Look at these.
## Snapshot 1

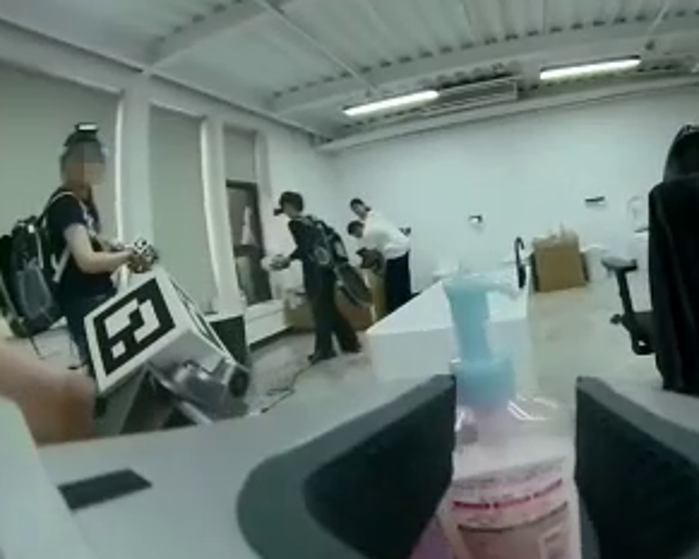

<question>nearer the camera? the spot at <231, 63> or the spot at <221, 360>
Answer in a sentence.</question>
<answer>The closer one is the spot at <221, 360>.</answer>
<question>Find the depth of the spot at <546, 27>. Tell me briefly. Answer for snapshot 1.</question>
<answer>Around 2.75 metres.</answer>
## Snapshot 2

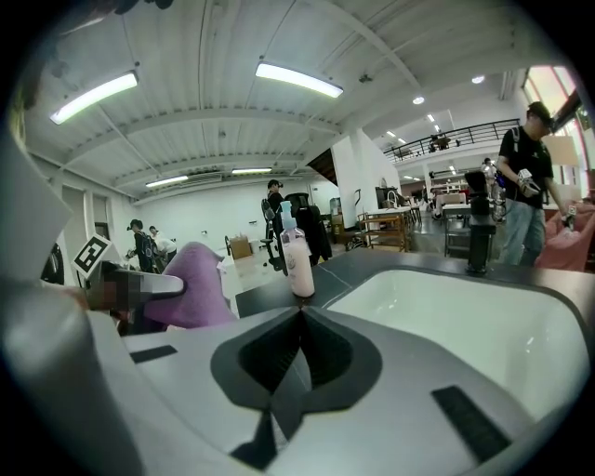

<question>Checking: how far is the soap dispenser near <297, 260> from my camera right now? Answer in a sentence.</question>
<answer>The depth is 0.27 metres.</answer>
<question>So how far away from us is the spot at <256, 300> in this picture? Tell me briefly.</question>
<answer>0.30 metres or so.</answer>
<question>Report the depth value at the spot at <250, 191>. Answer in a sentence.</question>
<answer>It's roughly 4.35 metres from the lens.</answer>
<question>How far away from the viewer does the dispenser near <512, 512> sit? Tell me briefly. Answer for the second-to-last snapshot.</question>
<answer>Estimated at 0.13 metres.</answer>
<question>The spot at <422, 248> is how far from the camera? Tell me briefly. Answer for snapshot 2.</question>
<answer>About 2.00 metres from the camera.</answer>
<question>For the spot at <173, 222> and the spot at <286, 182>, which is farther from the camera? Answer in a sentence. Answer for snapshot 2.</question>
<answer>The spot at <286, 182> is the farther one.</answer>
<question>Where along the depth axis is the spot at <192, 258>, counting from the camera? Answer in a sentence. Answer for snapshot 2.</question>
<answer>I'd estimate 0.18 metres.</answer>
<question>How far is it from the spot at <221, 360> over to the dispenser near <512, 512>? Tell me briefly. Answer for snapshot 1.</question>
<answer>~0.20 metres</answer>
